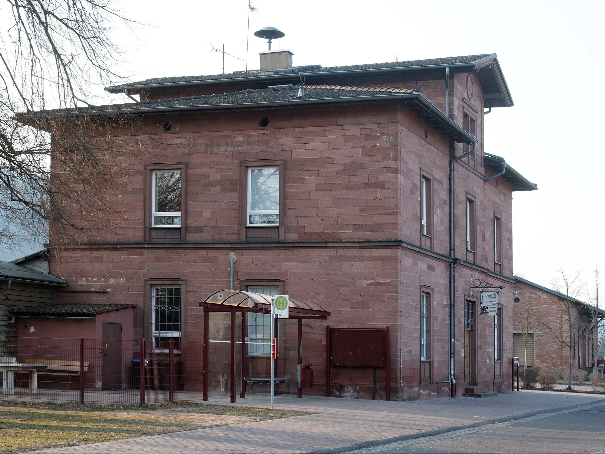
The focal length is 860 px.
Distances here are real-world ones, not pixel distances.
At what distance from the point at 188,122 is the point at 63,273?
225 inches

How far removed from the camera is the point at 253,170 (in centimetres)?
2378

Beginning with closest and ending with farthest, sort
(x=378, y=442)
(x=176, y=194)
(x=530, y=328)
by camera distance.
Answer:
(x=378, y=442) < (x=176, y=194) < (x=530, y=328)

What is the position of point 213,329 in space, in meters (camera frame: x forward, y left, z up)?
(23.28, 2.40, -2.77)

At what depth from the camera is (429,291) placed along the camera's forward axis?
25.0 m

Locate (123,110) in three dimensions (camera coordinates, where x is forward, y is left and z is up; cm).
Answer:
(1795, 374, 243)

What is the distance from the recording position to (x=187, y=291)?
77.9ft

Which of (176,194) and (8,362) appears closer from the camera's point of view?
(8,362)

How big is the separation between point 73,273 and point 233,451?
14031mm

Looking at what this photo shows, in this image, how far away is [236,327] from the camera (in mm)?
23415

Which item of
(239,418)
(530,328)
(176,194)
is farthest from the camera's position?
(530,328)

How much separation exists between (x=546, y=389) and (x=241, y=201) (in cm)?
1906

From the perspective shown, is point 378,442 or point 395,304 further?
point 395,304

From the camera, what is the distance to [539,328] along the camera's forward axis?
5094 cm

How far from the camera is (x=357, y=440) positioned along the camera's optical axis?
1361cm

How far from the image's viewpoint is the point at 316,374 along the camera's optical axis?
73.3 feet

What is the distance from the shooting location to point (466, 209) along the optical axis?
29.8m

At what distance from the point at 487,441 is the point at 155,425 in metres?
5.67

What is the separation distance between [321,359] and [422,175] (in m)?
6.26

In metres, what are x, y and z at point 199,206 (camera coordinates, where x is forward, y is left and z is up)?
(23.89, 2.85, 0.57)

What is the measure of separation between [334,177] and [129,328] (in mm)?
6976

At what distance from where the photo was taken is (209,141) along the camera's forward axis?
945 inches

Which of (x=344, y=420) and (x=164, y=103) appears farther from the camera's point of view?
(x=164, y=103)
